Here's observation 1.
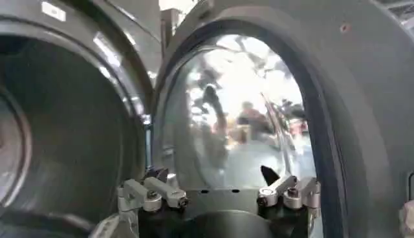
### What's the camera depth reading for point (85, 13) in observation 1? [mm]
370 millimeters

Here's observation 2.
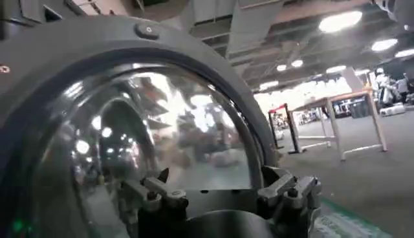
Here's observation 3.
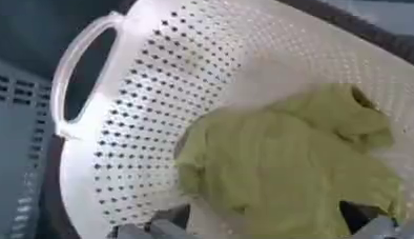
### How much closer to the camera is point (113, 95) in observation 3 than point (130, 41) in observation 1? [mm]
76 millimeters

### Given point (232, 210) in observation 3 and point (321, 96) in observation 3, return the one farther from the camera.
point (232, 210) in observation 3

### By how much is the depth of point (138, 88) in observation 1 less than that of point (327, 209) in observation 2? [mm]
862 millimeters

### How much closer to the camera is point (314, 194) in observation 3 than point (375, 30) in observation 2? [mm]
5935 millimeters

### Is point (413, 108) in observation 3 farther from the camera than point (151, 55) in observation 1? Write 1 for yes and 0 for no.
0

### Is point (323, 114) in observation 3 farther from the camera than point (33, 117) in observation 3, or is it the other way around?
point (33, 117) in observation 3

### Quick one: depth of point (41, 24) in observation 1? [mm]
312 millimeters

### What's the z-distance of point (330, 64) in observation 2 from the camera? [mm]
6780 millimeters

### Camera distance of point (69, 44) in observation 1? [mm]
363 millimeters

